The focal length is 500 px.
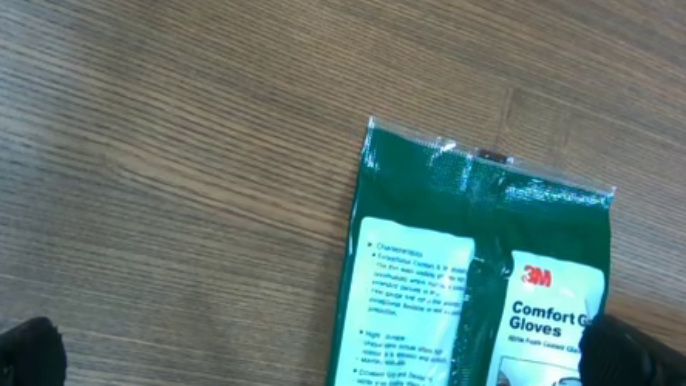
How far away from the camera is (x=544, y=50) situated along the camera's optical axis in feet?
0.839

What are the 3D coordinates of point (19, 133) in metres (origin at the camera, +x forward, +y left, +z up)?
(0.182, 0.121, 0.022)

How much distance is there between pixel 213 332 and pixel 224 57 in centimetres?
11.3

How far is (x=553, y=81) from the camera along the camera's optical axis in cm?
25.7

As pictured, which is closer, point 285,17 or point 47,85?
point 47,85

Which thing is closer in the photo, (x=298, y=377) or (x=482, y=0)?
(x=298, y=377)

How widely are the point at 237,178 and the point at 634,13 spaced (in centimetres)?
23.5

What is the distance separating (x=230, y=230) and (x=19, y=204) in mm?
79

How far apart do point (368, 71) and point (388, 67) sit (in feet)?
0.034

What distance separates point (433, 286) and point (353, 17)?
0.124 metres

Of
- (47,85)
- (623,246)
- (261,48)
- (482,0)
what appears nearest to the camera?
(47,85)

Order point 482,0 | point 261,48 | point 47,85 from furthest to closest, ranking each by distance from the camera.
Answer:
point 482,0
point 261,48
point 47,85

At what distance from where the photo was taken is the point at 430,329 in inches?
8.51

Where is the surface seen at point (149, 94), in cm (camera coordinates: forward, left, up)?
(19.6, 7.8, 3.9)

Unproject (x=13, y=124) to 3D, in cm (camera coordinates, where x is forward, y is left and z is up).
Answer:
(18.1, 12.4, 2.6)

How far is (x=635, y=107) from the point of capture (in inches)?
10.74

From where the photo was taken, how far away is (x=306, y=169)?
0.216 m

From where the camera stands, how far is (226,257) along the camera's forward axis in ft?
0.670

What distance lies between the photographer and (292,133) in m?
0.214

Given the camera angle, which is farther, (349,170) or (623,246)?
(623,246)

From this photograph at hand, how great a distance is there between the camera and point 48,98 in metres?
0.185

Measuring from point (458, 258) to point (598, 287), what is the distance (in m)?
0.080

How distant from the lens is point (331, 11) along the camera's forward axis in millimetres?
221
